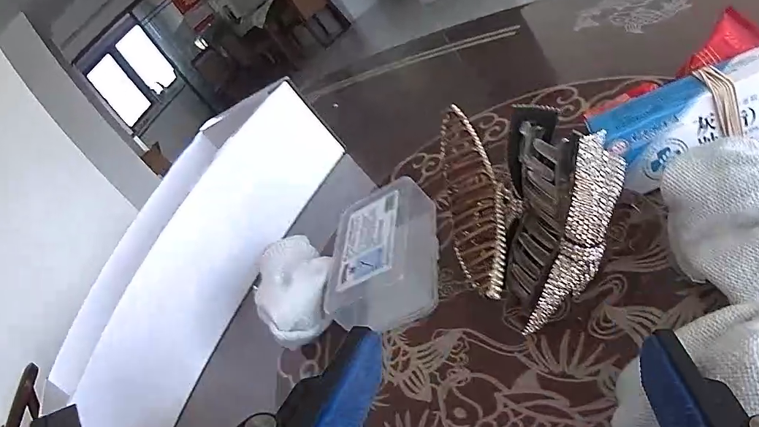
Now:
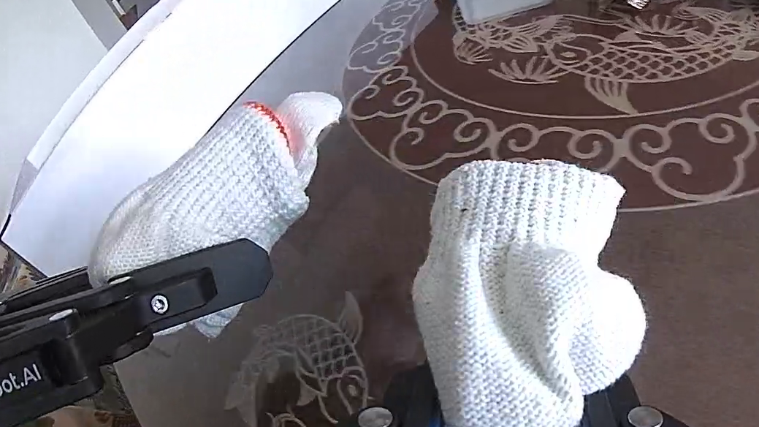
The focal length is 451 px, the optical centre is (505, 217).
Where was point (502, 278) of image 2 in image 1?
out of view
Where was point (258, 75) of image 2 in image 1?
[218, 341]
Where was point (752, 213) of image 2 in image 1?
out of view
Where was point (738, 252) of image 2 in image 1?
out of view
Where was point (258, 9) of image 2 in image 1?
[198, 279]
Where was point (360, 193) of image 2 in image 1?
out of view
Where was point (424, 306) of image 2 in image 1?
out of view
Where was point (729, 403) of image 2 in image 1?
out of view
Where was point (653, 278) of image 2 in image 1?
out of view
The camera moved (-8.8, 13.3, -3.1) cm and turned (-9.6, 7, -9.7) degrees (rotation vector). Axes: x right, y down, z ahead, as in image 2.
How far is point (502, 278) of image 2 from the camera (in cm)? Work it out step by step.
Same point in image 1: out of view, so can't triangulate
Depth by eye ≈ 9.0 cm
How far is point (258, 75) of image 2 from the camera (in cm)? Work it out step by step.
Same point in image 1: (218, 341)
Lens distortion: too large to triangulate
Depth by eye ≈ 33.8 cm
